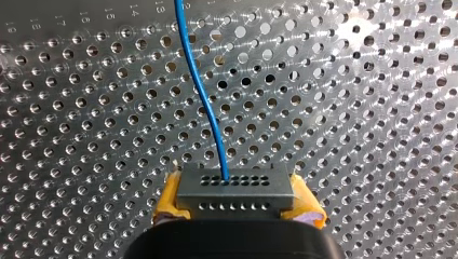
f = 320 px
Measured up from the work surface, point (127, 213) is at 0 millimetres.
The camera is 272 millimetres above the work surface.
